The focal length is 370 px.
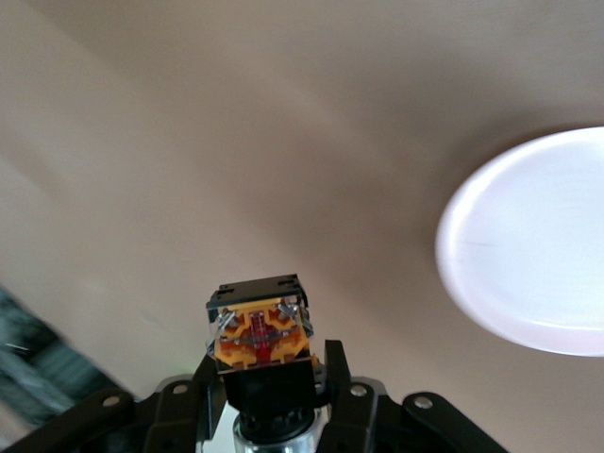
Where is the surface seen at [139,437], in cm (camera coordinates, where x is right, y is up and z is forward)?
(-4.8, -6.0, 10.4)

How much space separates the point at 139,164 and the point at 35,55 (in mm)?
161

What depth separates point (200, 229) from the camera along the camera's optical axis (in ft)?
1.379

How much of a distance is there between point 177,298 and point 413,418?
0.445 m

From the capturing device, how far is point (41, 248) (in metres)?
0.579

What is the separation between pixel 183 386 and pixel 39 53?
1.463 ft

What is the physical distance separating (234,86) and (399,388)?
36.3 cm

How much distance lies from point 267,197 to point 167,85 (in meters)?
0.145

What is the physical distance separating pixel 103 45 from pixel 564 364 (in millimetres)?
528

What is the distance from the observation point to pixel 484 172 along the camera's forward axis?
0.878ft

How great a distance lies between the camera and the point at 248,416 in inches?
5.10

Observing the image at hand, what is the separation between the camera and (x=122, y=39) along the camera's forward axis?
1.138ft

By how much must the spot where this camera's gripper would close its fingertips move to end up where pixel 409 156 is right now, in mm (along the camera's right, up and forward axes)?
(95, 118, 130)

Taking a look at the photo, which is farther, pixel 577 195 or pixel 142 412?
pixel 577 195

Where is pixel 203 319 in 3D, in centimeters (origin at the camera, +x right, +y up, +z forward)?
(-13.7, -12.4, 49.5)

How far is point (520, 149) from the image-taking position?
0.825ft

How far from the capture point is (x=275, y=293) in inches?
5.28

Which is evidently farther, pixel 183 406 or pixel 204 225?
pixel 204 225

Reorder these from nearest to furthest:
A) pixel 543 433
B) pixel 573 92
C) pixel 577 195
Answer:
1. pixel 573 92
2. pixel 577 195
3. pixel 543 433

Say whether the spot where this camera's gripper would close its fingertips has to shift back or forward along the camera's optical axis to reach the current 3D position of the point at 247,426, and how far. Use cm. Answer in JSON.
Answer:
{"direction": "back", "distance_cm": 2.8}

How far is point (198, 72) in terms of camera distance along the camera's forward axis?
0.332 metres

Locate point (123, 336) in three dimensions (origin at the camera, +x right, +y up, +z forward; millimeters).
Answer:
(-301, -180, 602)

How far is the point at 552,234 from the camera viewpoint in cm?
27.5

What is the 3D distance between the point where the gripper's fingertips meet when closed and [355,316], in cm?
23.7

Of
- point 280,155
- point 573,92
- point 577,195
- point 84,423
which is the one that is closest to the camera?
point 84,423

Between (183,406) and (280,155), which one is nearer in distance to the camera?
(183,406)

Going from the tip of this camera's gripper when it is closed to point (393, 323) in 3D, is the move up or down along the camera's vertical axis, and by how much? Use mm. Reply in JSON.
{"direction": "down", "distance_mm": 38}
